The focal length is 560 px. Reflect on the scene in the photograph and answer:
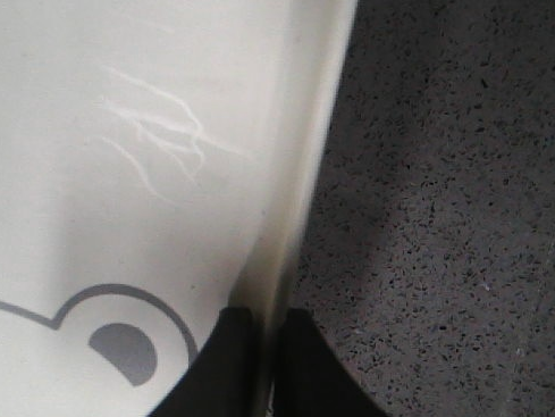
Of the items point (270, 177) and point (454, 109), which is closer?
point (270, 177)

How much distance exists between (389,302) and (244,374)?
193 millimetres

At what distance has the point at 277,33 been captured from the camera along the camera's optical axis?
0.379ft

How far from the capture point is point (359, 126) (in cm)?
27.8

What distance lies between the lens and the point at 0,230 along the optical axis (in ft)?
0.431

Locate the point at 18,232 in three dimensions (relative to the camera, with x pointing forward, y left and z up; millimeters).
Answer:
(131, 61, -6)

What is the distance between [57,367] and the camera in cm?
13.7

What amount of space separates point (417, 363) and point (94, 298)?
186 mm

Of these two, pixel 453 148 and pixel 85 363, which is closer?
pixel 85 363

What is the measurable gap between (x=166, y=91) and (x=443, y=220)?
189mm

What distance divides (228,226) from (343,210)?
15.7 centimetres

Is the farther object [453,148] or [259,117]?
[453,148]

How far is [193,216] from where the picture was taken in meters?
0.126

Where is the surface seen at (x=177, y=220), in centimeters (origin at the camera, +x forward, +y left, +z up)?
(12.7, 2.3, -0.3)

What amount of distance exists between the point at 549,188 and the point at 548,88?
48mm

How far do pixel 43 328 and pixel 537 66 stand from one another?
24.9 centimetres

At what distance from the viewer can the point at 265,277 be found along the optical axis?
0.121 m

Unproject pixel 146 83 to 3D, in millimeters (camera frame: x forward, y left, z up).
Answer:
(119, 28, 27)

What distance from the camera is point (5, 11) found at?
115 mm

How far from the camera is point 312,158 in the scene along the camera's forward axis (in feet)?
0.420

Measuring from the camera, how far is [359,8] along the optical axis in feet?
0.917
